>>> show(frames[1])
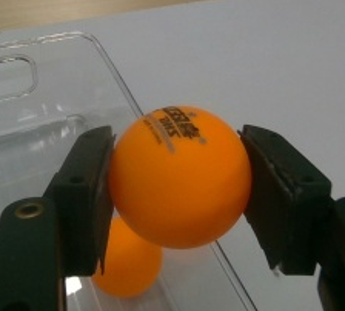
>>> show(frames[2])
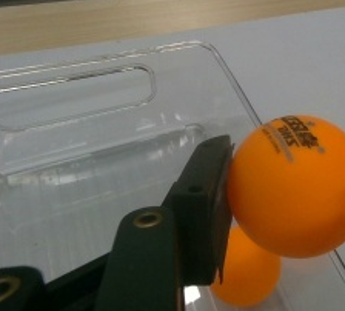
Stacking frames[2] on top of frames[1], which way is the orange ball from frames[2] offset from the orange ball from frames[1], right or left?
right
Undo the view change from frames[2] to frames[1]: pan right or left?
left
